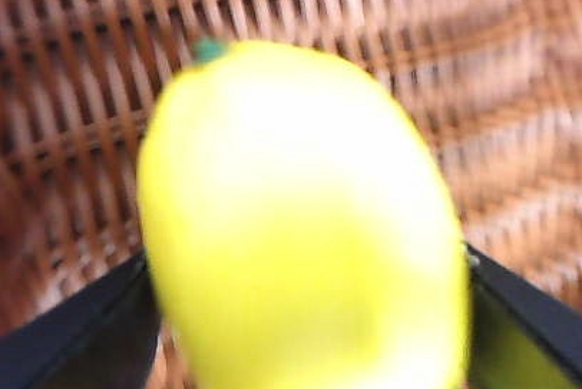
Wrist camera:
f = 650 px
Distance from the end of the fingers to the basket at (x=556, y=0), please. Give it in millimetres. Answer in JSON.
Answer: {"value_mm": 95}
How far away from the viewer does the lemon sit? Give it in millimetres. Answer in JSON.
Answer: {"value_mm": 94}
